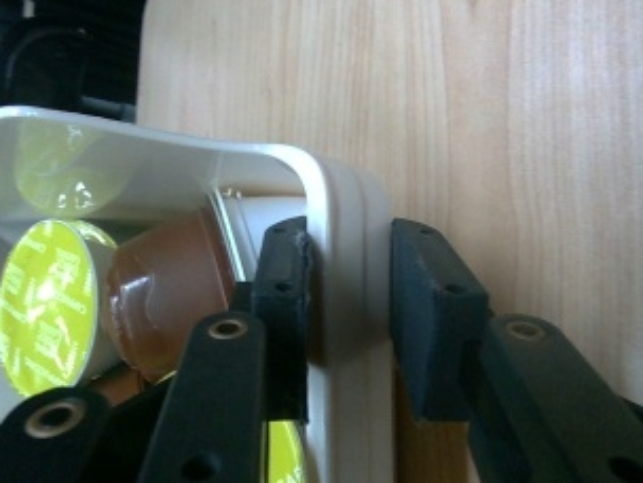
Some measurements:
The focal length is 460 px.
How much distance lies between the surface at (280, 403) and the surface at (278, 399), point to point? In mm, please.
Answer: Approx. 1 mm.
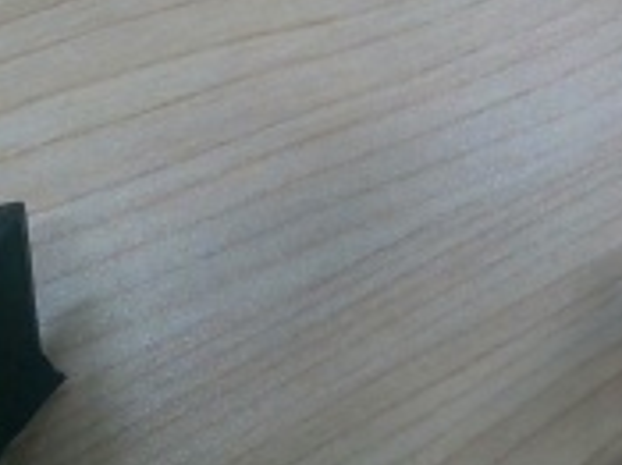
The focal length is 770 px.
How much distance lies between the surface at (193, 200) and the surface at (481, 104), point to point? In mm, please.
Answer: Approx. 46 mm.
